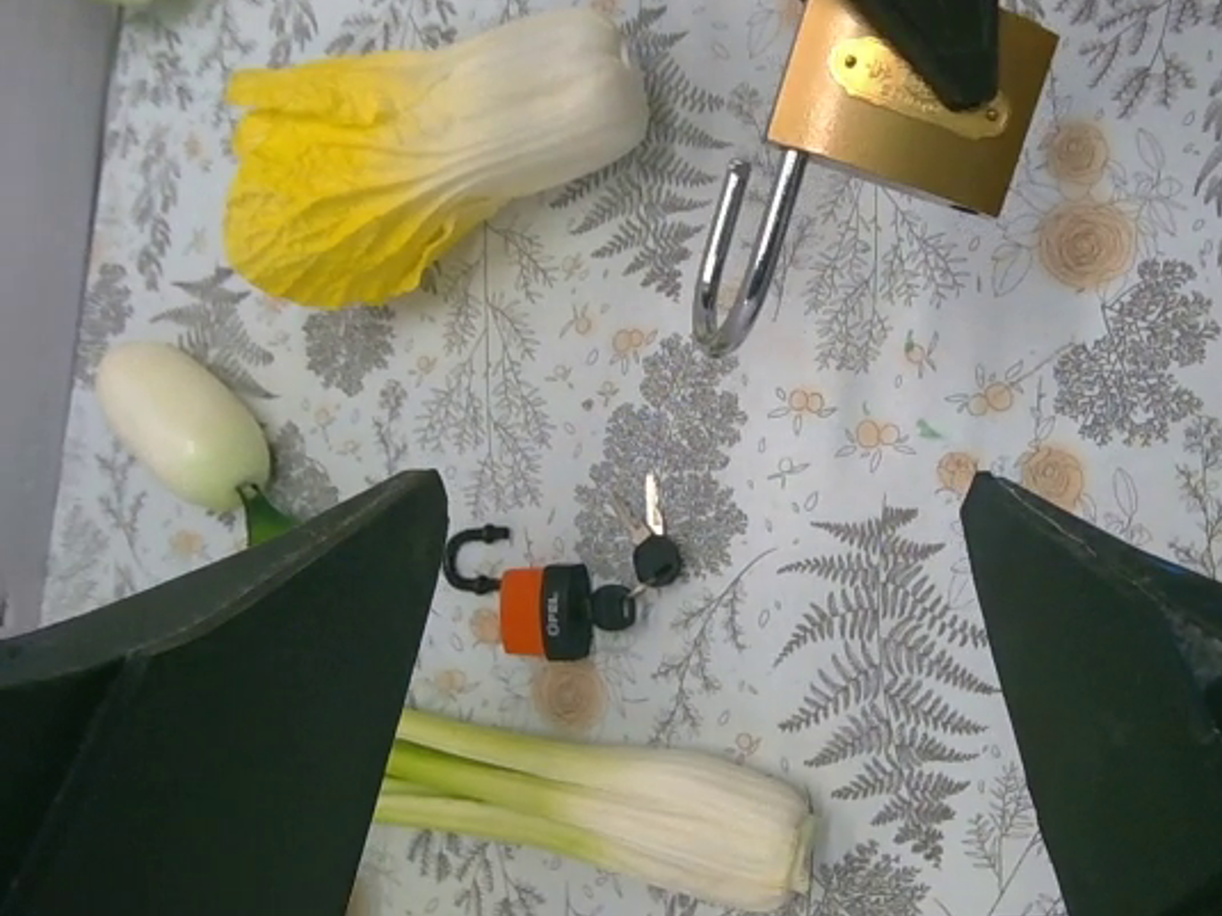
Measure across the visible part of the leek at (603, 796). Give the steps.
Physical size ≈ 5.3 cm
Endpoints: (588, 864), (616, 746)
Size in pixels = √((616 − 588)² + (864 − 746)²) = 121 px
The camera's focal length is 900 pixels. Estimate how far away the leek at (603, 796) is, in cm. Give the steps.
Depth = focal length × physical size ÷ size in pixels = 900 × 5.3 ÷ 121 = 39.4 cm
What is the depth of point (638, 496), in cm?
44.7
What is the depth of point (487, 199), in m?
0.44
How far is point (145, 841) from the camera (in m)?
0.07
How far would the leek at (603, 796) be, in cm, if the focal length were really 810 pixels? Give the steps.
Depth = focal length × physical size ÷ size in pixels = 810 × 5.3 ÷ 121 = 35.5 cm
